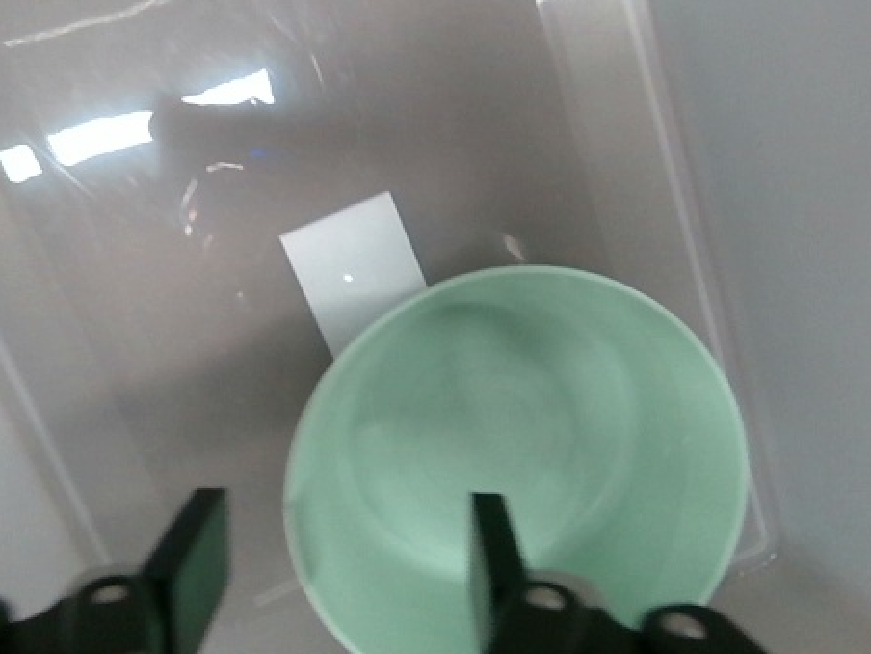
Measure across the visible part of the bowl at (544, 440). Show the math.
True size ≈ 12.3 cm
Edges: (289, 551), (726, 384)
Size in pixels = √((726 - 289)² + (551 - 384)²) = 468 px
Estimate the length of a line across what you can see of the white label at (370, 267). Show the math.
True size ≈ 3.6 cm
Edges: (304, 298), (413, 249)
Size in pixels = √((413 - 304)² + (298 - 249)²) = 120 px
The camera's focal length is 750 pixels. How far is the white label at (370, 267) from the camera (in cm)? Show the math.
Depth = focal length · true size / size in pixels = 750 · 3.6 / 120 = 22.5 cm
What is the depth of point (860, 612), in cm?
24.1
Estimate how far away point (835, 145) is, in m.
0.18
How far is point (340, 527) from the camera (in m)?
0.22
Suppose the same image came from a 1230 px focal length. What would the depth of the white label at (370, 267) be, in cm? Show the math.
Depth = focal length · true size / size in pixels = 1230 · 3.6 / 120 = 36.9 cm
